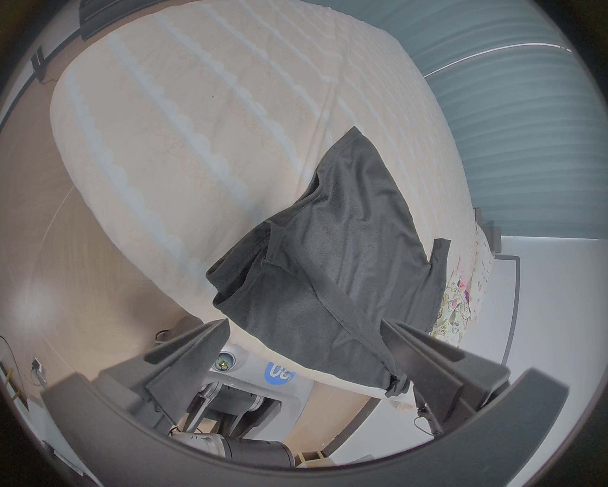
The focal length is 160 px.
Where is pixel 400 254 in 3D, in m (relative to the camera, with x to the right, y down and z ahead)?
(0.184, 0.021, 0.282)

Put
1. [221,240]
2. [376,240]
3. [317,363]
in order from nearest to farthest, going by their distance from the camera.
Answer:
1. [221,240]
2. [317,363]
3. [376,240]

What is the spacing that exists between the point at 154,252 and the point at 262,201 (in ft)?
0.367

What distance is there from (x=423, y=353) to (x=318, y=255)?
14.4 cm

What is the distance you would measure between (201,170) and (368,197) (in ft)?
0.697

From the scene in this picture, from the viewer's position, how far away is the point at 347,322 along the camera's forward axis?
0.203 metres

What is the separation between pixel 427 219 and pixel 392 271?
0.223m

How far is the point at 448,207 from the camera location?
47.7 centimetres

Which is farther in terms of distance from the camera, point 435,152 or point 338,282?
point 435,152

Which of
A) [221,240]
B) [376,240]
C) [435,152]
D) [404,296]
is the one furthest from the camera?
[435,152]

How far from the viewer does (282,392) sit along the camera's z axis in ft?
1.205

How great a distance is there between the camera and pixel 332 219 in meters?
0.197

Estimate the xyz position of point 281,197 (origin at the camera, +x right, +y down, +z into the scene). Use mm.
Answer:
(-23, -49, 168)

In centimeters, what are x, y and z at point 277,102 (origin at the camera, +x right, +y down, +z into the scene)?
(-3.0, -17.1, 16.0)

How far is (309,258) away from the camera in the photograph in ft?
0.581

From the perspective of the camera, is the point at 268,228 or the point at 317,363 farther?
the point at 317,363

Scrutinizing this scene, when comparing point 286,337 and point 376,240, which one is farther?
point 376,240

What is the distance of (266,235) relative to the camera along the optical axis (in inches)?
6.00

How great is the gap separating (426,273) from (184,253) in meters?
0.471

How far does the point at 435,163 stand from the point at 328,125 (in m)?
0.464

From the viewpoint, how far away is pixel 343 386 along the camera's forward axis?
258 millimetres

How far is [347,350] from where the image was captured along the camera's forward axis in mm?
215

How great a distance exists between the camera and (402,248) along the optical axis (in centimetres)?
28.5
